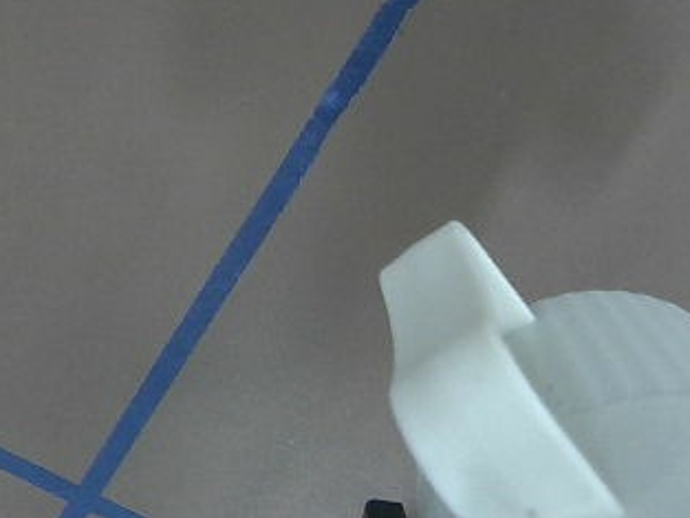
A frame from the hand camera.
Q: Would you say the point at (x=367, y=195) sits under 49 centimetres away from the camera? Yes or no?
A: Yes
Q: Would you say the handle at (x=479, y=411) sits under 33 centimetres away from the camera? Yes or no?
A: Yes
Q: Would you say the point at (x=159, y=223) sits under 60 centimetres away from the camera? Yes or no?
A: Yes
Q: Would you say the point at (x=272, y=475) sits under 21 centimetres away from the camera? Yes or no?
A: No
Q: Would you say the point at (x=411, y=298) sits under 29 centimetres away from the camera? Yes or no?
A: Yes
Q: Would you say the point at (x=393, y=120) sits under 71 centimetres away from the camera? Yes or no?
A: Yes
